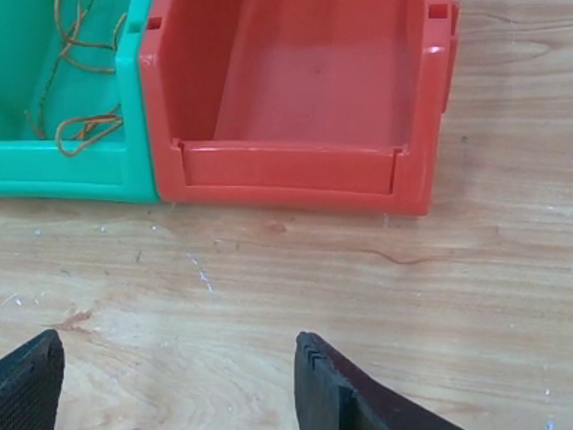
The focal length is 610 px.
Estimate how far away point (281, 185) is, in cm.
26.3
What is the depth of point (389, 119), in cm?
29.8
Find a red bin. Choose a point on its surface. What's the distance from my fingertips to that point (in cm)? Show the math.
Where the fingertips would meet: pixel (180, 351), depth ~ 14.9 cm
Red bin: pixel (299, 50), depth ~ 32.7 cm
Forward = object depth - fingertip depth = 32.7 - 14.9 = 17.8 cm
Right of the fingertips ~ 5.7 cm
Down from the fingertips ~ -13.8 cm
Distance = sqrt(forward**2 + right**2 + down**2) = sqrt(17.8**2 + 5.7**2 + (-13.8)**2) = 23.2 cm
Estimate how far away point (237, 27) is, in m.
0.343
